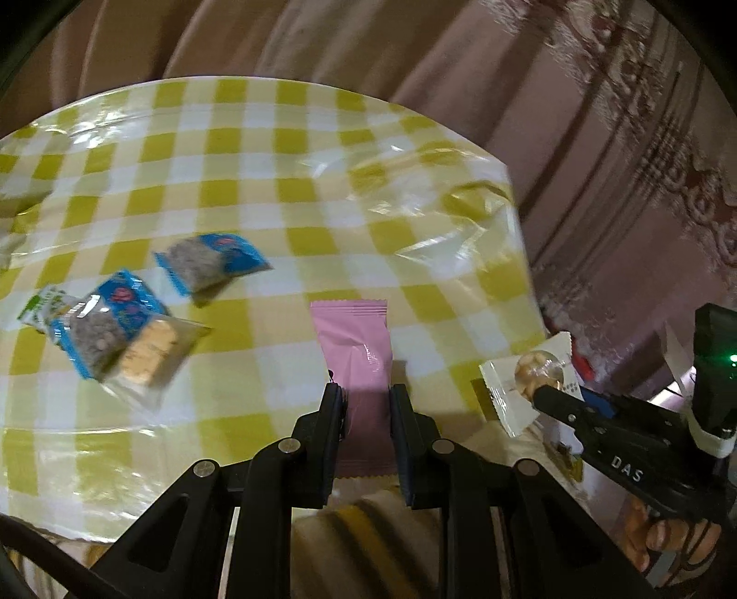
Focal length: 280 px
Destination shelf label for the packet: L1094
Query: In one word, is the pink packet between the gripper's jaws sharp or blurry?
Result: Sharp.
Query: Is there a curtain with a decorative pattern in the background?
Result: Yes, there is.
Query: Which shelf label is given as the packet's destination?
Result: The packet's destination shelf label is L1094.
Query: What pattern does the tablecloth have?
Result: The tablecloth has a yellow and white checked pattern.
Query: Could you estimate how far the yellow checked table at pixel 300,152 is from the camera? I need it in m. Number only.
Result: 0.385
